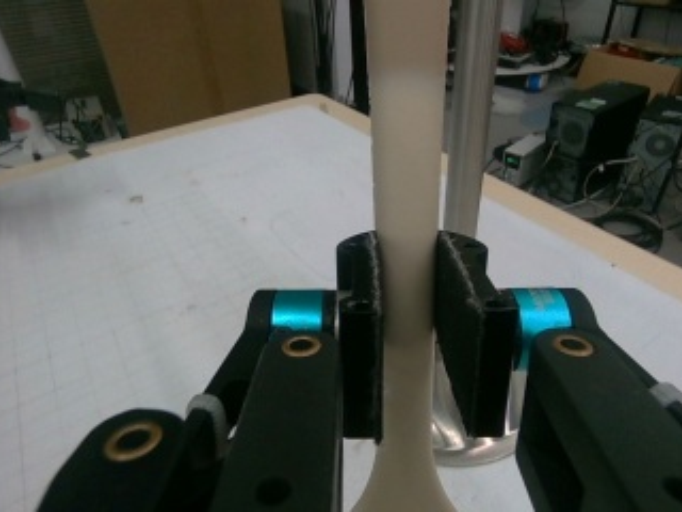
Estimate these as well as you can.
Find the depth of the handle at [403, 161]. No need to be exact. Spell it out.
ninety-two millimetres

Which has the larger depth value, the spot at [455, 421] or the spot at [114, 120]?
the spot at [114, 120]

If you measured from the camera, would the spot at [94, 419] or the spot at [339, 152] be closer?
the spot at [94, 419]

Using depth, how far is the spot at [356, 105] from the handle at [403, 161]? No need to be exact. Spell it out.
one thousand six hundred fifty-three millimetres

